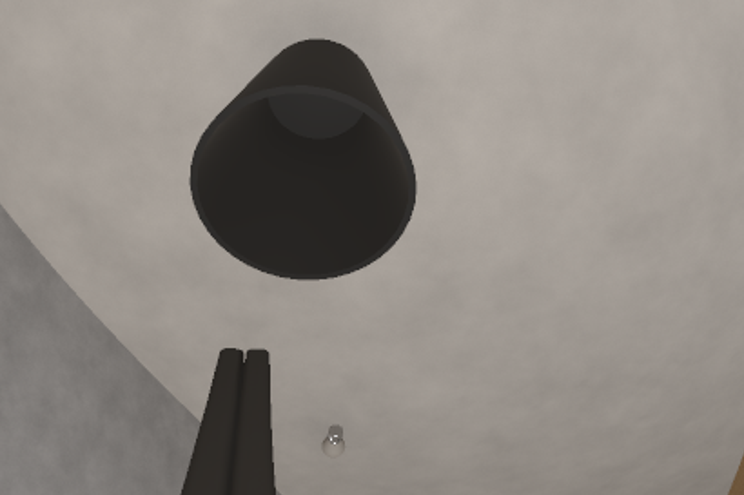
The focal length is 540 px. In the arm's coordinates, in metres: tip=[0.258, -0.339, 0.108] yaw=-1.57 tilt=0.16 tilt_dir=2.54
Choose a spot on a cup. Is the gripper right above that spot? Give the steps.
Cup: at (305, 167)
Where the gripper would land: (310, 68)
Error right in the image ~ 0.001 m
Error up in the image ~ -0.046 m
Image right, in the arm's axes = (cos(yaw), sin(yaw)) = (cos(-1.57), sin(-1.57)) = (0.001, -1.000)
Image up, in the arm's axes = (-sin(yaw), cos(yaw)) = (1.000, 0.001)
Move = error right * image right + error up * image up = 0.001 * (0.001, -1.000) + (-0.046) * (1.000, 0.001) = (-0.046, -0.001) m
Target = tip + move = (0.258, -0.339) + (-0.046, -0.001) = (0.212, -0.340) m
Length of the move = sqrt((-0.046)**2 + (-0.001)**2) = 0.046 m
Lined up (within 0.02 m)? 0.046 >= 0.02, so no
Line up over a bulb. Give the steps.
Bulb: at (334, 441)
Where the gripper would land: (310, 68)
Error right in the image ~ 0.035 m
Error up in the image ~ -0.339 m
Image right, in the arm's axes = (cos(yaw), sin(yaw)) = (cos(-1.57), sin(-1.57)) = (0.001, -1.000)
Image up, in the arm's axes = (-sin(yaw), cos(yaw)) = (1.000, 0.001)
Move = error right * image right + error up * image up = 0.035 * (0.001, -1.000) + (-0.339) * (1.000, 0.001) = (-0.339, -0.035) m
Target = tip + move = (0.258, -0.339) + (-0.339, -0.035) = (-0.081, -0.374) m
Length of the move = sqrt((-0.339)**2 + (-0.035)**2) = 0.341 m
Lined up before moving (within 0.02 m)? 0.341 >= 0.02, so no
